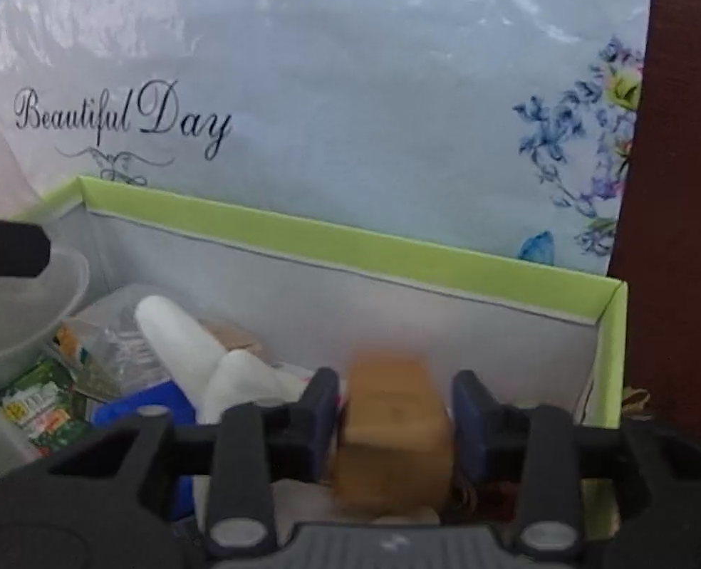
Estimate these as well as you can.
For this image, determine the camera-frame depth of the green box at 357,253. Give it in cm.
21.1 cm

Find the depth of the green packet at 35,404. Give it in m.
0.223 m

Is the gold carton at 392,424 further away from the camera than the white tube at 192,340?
no

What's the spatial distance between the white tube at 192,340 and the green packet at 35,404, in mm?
123 mm

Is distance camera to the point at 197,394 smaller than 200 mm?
yes

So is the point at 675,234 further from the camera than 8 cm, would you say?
yes

